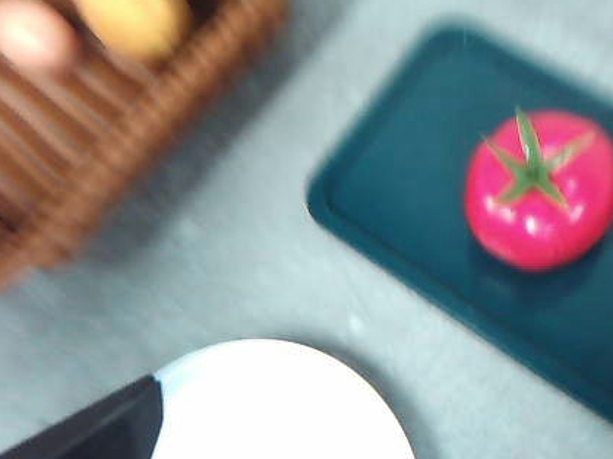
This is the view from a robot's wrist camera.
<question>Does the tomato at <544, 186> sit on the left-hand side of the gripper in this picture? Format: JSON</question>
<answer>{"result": false}</answer>
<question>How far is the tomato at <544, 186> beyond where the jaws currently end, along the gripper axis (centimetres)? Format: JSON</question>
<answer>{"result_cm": 19.8}</answer>
